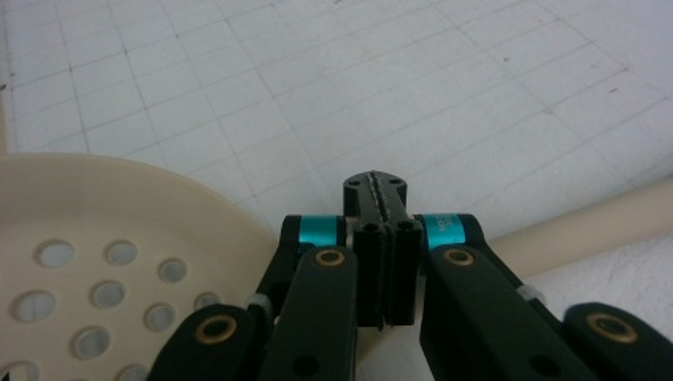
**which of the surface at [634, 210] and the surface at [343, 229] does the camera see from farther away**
Looks like the surface at [634, 210].

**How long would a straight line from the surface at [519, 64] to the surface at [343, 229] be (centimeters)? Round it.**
12 cm or so.

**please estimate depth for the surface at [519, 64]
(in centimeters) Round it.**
Close to 15 cm.

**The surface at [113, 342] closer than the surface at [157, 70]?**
Yes

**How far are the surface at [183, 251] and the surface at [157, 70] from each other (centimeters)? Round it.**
About 9 cm apart.

